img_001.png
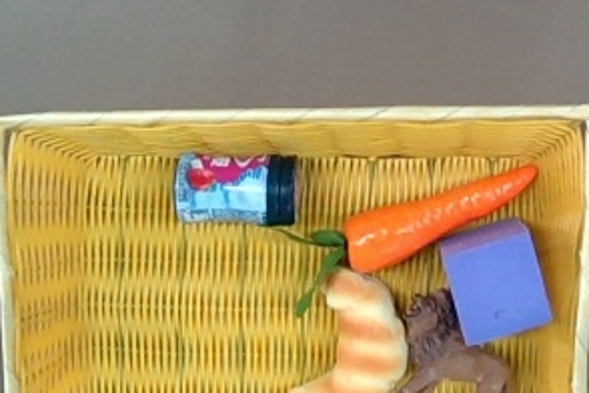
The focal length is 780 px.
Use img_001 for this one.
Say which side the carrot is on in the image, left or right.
right
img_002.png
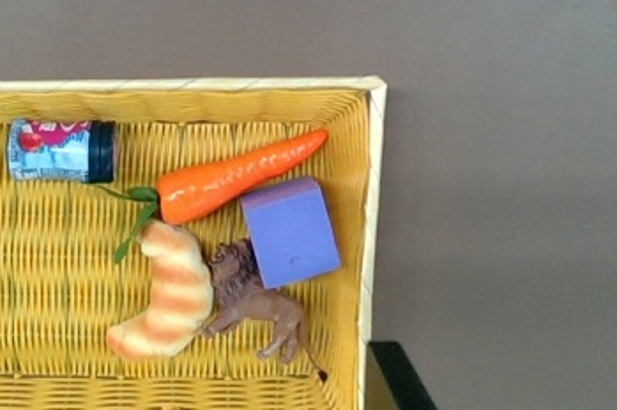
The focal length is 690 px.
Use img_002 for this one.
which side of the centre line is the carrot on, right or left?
left
